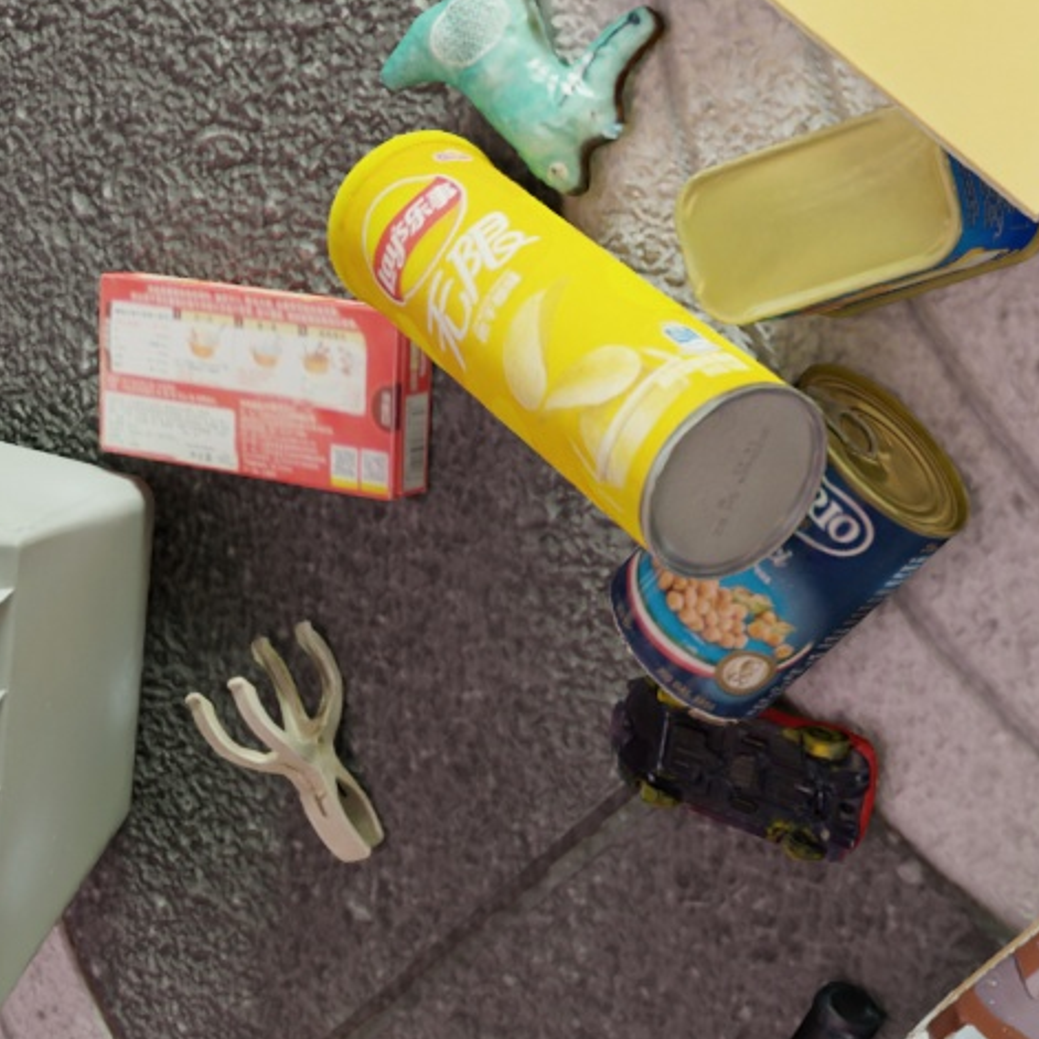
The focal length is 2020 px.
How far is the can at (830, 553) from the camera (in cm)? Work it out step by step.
Edges: (647, 677), (919, 420)
Physical span across the view ≈ 13.0 cm
Span in the image = sqrt((919 - 647)^2 + (677 - 420)^2) = 374 px
Distance from the camera = focal length * physical span / span in the image = 2020 * 13.0 / 374 = 70.2 cm
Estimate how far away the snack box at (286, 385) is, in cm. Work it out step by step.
Edges: (98, 364), (431, 408)
Physical span across the view ≈ 13.6 cm
Span in the image = sqrt((431 - 98)^2 + (408 - 364)^2) = 336 px
Distance from the camera = focal length * physical span / span in the image = 2020 * 13.6 / 336 = 81.8 cm
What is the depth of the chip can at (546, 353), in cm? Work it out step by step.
Edges: (338, 186), (795, 532)
Physical span across the view ≈ 19.4 cm
Span in the image = sqrt((795 - 338)^2 + (532 - 186)^2) = 573 px
Distance from the camera = focal length * physical span / span in the image = 2020 * 19.4 / 573 = 68.4 cm
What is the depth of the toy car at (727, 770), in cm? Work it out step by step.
Edges: (611, 718), (873, 810)
Physical span across the view ≈ 10.3 cm
Span in the image = sqrt((873 - 611)^2 + (810 - 718)^2) = 278 px
Distance from the camera = focal length * physical span / span in the image = 2020 * 10.3 / 278 = 74.8 cm
